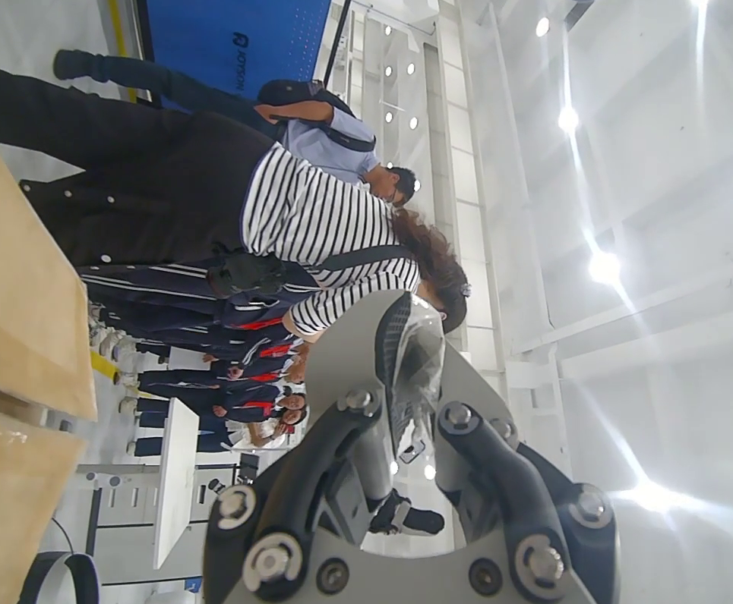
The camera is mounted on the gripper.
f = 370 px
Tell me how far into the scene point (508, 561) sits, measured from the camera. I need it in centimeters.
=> 5.6 cm
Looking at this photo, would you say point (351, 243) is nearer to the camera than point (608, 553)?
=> No
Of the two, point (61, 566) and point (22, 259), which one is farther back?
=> Point (61, 566)
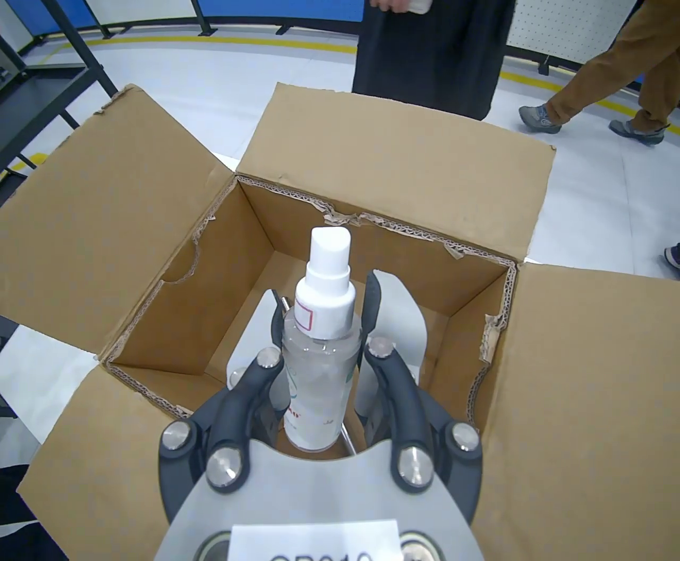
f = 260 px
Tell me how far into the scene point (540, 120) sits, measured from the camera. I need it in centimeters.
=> 135.1 cm
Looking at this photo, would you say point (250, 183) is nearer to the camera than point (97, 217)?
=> No
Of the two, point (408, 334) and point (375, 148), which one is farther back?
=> Point (375, 148)
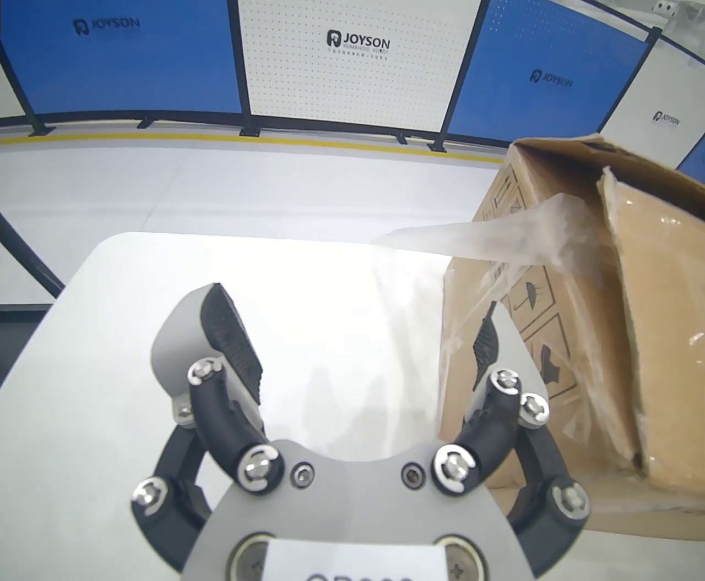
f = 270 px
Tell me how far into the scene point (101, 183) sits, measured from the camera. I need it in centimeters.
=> 134.2 cm
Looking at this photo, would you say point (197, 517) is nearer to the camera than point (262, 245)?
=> Yes
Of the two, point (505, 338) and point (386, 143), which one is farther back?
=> Point (386, 143)
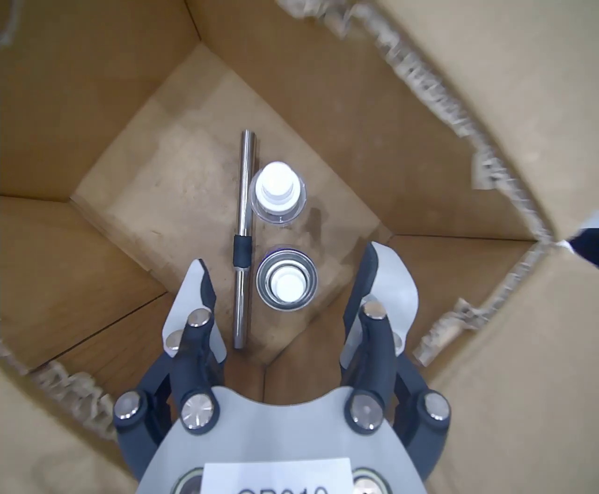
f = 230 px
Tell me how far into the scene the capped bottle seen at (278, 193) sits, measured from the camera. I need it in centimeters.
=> 11.5 cm
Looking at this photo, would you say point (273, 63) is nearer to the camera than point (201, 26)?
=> Yes
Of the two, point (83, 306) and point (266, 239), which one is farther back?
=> Point (266, 239)
